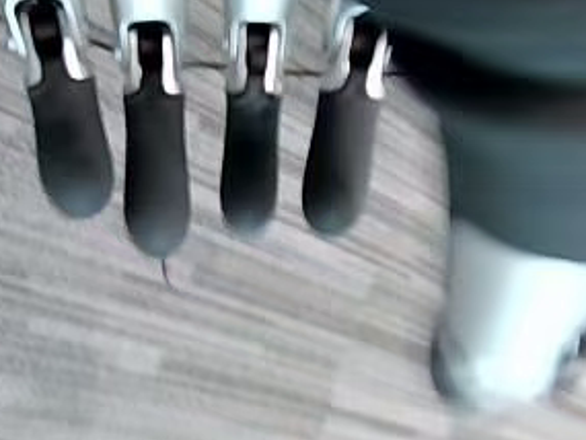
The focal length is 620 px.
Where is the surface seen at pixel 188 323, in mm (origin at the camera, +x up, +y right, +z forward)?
(-126, -129, 758)

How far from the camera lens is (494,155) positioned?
0.599ft

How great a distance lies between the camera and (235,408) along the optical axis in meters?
0.819

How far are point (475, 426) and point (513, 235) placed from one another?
3.325 feet

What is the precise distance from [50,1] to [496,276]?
0.638 feet

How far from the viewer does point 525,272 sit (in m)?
0.247

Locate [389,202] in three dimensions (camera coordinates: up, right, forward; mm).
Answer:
(28, 139, 949)

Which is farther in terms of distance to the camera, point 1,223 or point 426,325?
point 426,325

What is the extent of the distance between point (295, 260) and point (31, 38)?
73.7 centimetres

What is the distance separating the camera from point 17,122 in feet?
1.957

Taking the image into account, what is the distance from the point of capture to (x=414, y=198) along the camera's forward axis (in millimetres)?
981

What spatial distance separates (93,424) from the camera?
27.44 inches

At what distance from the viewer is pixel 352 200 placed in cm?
18.7

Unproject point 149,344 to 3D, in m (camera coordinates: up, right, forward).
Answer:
(-0.146, -0.171, 0.728)

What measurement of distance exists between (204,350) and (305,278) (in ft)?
0.573

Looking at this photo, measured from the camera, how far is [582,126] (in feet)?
0.556

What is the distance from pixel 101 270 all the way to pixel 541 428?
3.166 feet

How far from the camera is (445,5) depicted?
0.105 meters

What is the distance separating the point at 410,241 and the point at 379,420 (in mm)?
276
